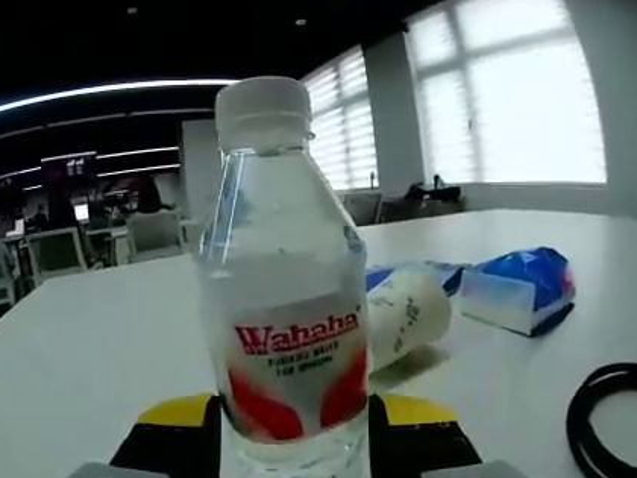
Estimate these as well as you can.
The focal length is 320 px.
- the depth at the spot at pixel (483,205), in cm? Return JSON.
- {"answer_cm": 279.7}
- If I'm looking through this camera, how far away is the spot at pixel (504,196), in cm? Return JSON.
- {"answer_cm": 258.2}
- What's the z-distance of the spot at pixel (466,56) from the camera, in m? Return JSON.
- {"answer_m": 2.632}
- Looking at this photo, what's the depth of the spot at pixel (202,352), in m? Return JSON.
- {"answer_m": 0.295}
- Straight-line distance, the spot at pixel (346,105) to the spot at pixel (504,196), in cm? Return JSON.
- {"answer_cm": 270.9}
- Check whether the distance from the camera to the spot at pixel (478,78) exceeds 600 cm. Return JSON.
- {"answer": false}
